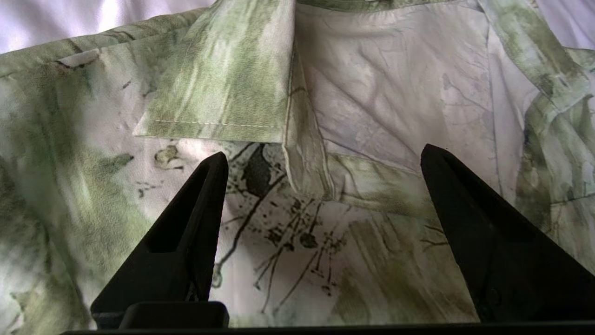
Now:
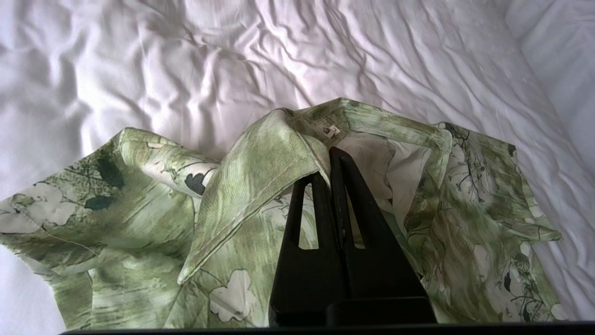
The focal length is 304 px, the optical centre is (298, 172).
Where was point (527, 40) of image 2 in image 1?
out of view
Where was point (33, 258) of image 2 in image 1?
out of view
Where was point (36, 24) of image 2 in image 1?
out of view
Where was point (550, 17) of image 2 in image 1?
out of view
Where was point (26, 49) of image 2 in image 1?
out of view
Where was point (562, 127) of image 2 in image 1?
out of view
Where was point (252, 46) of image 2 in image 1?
out of view
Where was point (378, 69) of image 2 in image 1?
out of view
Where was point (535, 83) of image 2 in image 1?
out of view
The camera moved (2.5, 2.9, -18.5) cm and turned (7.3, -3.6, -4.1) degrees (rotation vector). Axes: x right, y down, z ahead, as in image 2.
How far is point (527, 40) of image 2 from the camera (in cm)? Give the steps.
Match in image 1: out of view, so can't triangulate
Estimated depth ≈ 103.8 cm
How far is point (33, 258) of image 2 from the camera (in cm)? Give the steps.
Match in image 1: out of view, so can't triangulate
Estimated depth ≈ 22.2 cm
